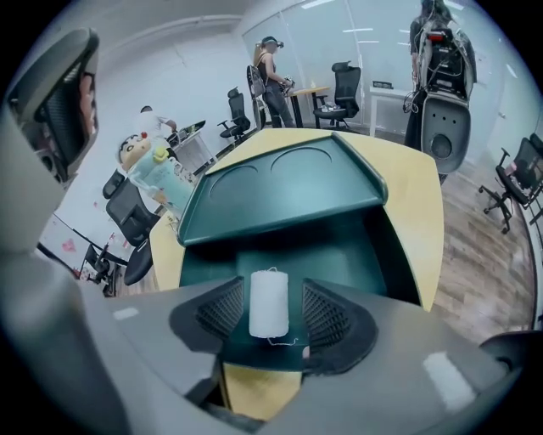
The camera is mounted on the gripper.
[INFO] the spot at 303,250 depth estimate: 154 millimetres
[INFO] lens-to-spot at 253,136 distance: 470 millimetres
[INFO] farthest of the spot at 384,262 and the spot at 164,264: The spot at 164,264
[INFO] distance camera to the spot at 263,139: 416 millimetres
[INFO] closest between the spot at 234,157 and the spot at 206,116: The spot at 234,157
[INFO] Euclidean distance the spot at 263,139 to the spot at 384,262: 470 millimetres
